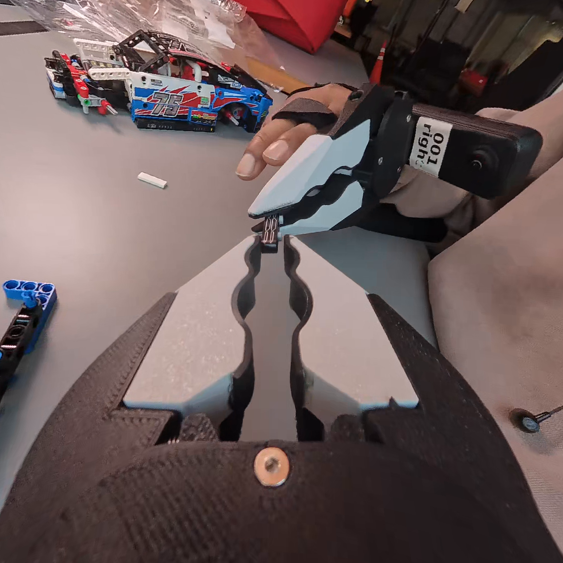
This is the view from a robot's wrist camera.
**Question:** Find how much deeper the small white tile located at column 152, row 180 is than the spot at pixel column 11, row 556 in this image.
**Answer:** The offset in depth of the small white tile located at column 152, row 180 relative to the spot at pixel column 11, row 556 is 213 millimeters.

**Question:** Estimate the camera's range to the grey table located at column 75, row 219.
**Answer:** The depth of the grey table located at column 75, row 219 is 205 millimeters.

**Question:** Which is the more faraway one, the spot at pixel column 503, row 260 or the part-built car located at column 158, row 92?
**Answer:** Between the spot at pixel column 503, row 260 and the part-built car located at column 158, row 92, the object deeper in the scene is the part-built car located at column 158, row 92.

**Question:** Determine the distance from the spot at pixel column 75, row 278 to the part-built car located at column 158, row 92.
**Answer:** Going straight from the spot at pixel column 75, row 278 to the part-built car located at column 158, row 92 covers 243 millimeters.

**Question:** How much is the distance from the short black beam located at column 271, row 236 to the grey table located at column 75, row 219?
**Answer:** As the crow flies, the short black beam located at column 271, row 236 to the grey table located at column 75, row 219 is 154 millimeters.

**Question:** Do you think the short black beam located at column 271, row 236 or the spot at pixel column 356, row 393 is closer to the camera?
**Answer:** Comparing the short black beam located at column 271, row 236 with the spot at pixel column 356, row 393, the nearer to the camera is the spot at pixel column 356, row 393.

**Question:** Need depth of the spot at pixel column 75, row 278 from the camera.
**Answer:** The camera sees the spot at pixel column 75, row 278 at a depth of 177 millimeters.

